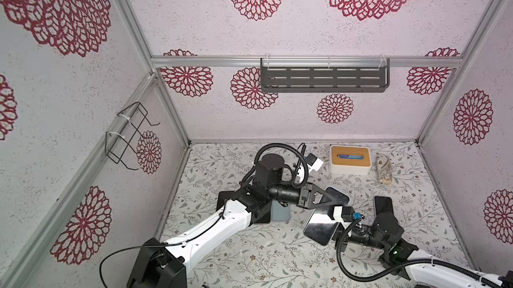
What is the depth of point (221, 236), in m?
0.513
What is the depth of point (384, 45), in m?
0.913
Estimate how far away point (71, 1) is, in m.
0.620
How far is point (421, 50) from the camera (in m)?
0.933
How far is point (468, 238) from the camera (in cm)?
96.9
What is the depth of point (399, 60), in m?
0.941
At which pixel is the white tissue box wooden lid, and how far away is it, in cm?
(344, 160), 110.4 cm
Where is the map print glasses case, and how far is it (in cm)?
(383, 165), 110.4 cm
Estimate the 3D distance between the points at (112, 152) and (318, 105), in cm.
80.2
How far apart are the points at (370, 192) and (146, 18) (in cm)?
104.9
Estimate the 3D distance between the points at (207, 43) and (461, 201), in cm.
116.8
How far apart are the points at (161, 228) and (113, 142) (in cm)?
39.1
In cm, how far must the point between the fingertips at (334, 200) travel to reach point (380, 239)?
14.8
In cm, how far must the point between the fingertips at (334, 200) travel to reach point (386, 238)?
15.6
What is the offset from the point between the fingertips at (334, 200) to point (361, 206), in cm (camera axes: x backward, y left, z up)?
-34.3, -16.8, -7.5
